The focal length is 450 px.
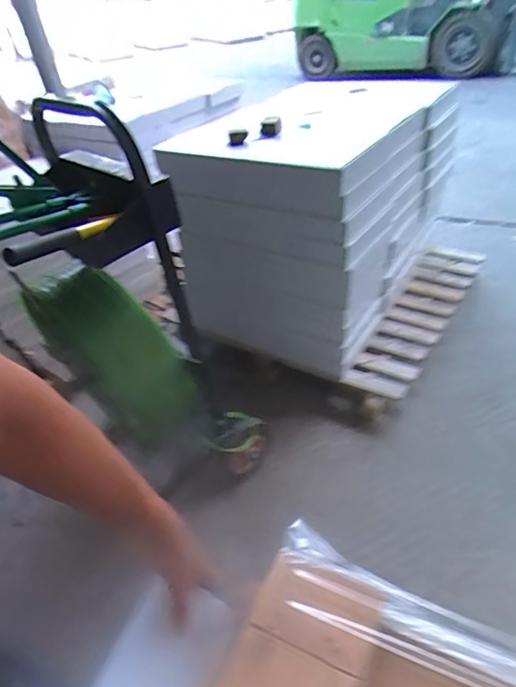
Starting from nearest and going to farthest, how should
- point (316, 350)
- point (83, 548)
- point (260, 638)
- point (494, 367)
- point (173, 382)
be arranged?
point (260, 638) < point (173, 382) < point (83, 548) < point (316, 350) < point (494, 367)

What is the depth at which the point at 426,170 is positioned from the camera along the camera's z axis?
151.1 cm

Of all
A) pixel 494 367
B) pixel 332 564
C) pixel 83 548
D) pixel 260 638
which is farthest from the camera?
pixel 494 367

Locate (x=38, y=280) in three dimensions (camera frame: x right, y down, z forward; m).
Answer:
(-0.480, -0.138, 0.984)

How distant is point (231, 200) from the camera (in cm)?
135.4

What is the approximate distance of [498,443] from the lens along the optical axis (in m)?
1.419

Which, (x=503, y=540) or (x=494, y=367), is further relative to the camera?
(x=494, y=367)

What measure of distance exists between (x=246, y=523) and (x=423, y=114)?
4.552ft

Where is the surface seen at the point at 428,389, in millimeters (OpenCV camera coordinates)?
(595, 159, 1567)

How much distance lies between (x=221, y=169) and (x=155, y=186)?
0.538m

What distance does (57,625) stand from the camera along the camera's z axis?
1.162 meters

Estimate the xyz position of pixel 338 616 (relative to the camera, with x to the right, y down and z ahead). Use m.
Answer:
(0.052, 0.175, 0.289)

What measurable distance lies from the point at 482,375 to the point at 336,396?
578 mm

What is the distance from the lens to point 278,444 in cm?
147.5

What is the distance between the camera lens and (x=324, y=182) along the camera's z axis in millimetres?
1106

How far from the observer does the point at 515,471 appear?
1.330 m

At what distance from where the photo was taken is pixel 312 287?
132.7 centimetres

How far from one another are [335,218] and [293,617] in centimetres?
102.7

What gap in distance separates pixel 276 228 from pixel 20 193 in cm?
65.3

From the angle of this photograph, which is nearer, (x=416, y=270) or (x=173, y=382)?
(x=173, y=382)

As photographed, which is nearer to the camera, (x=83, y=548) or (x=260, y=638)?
(x=260, y=638)

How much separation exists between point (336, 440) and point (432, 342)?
47.6cm

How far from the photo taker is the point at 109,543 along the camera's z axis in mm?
1225
